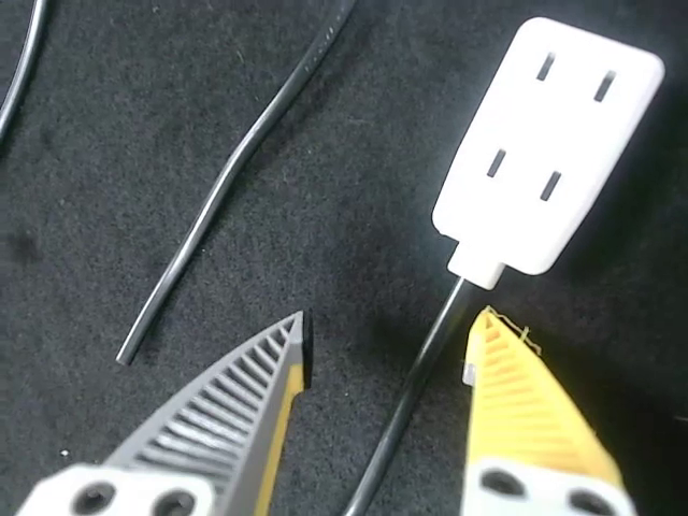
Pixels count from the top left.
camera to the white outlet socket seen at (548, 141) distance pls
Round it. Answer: Roughly 0.10 m
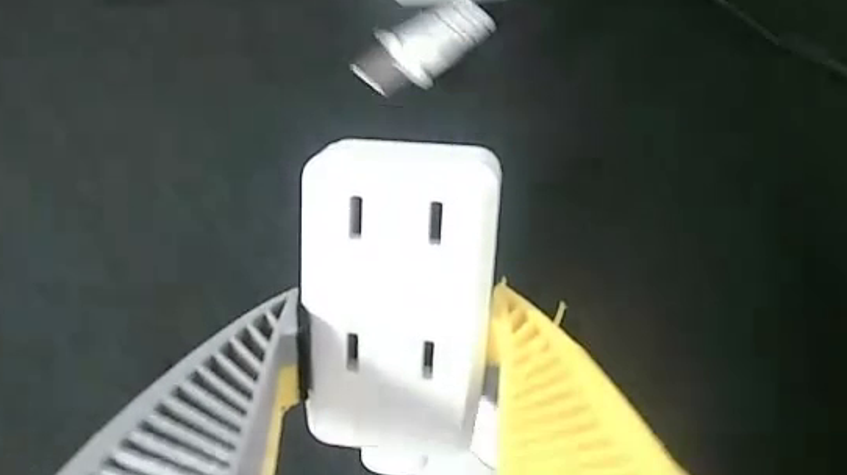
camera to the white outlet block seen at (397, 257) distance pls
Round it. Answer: Roughly 0.12 m
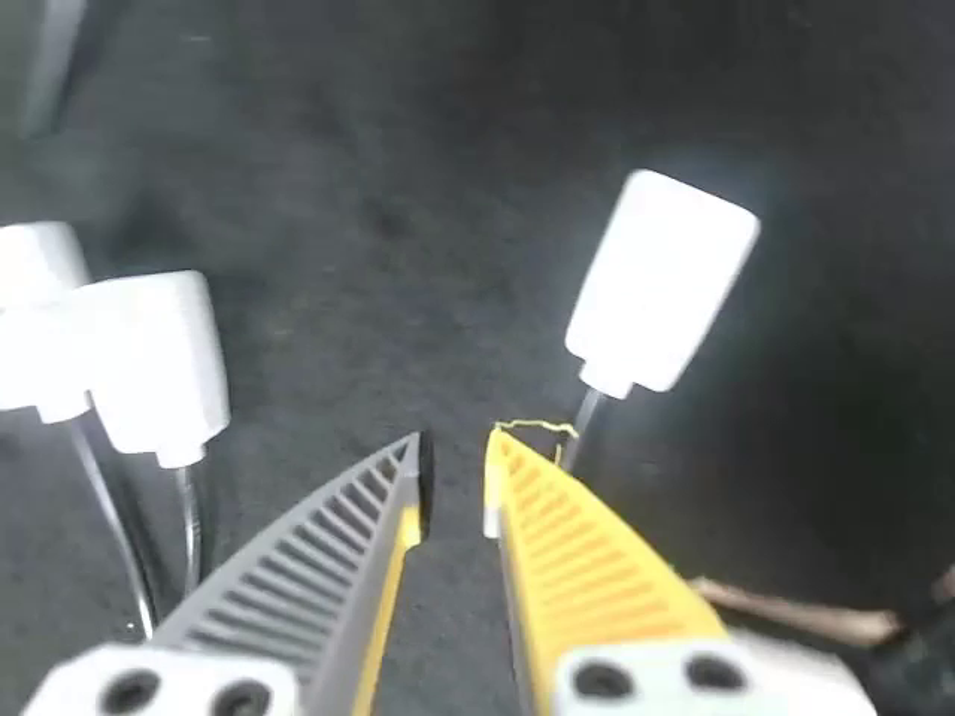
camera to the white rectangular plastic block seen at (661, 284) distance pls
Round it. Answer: Roughly 0.18 m
